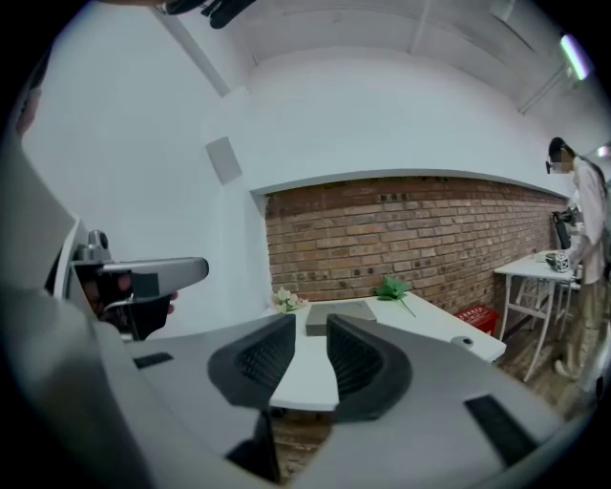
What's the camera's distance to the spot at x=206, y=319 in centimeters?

51.5 cm

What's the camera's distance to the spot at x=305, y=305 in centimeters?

73.4 cm

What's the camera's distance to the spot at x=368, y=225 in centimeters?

79.2 cm

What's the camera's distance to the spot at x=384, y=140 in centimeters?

65.6 cm

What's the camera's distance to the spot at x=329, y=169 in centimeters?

69.0 cm

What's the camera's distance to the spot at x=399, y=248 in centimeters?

75.6 cm

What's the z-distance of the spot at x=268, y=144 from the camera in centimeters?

74.6 cm

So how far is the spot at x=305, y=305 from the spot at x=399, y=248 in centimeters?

62.3 cm

